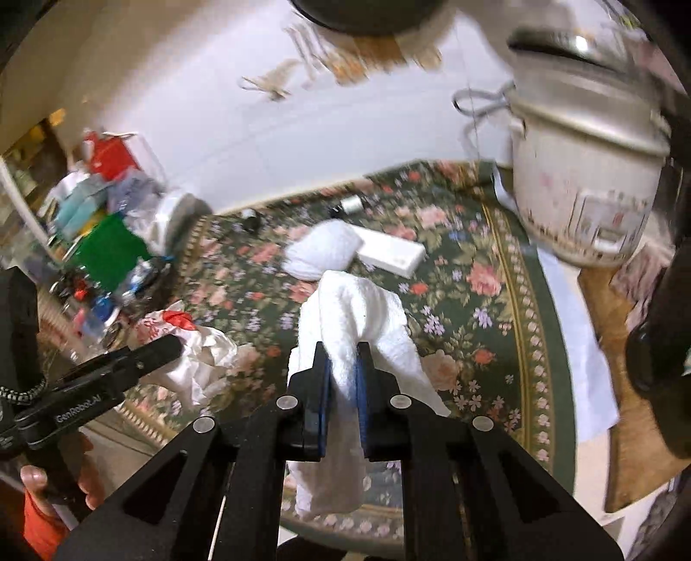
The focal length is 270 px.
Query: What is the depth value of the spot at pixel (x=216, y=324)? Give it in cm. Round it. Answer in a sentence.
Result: The spot at pixel (x=216, y=324) is at a depth of 42 cm.
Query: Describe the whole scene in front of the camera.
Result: A table with a dark green floral cloth stands against a pale tiled wall, with a white cloth held between black gripper jaws in the foreground. A large whitish pot-like appliance with a dark lid is on the right, and a clutter of bags and small items is on the left. Another black gripper, held by a hand, reaches in from the left edge.
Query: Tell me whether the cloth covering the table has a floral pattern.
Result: Yes, the table covering is patterned with flowers.
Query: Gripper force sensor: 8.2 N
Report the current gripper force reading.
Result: 8.2 N
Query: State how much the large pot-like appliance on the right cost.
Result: Can't tell from the photo.
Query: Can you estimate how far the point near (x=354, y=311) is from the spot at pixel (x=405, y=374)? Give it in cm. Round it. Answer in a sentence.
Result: Taking depth into account, the spot at pixel (x=405, y=374) and the point near (x=354, y=311) are 4 cm apart.
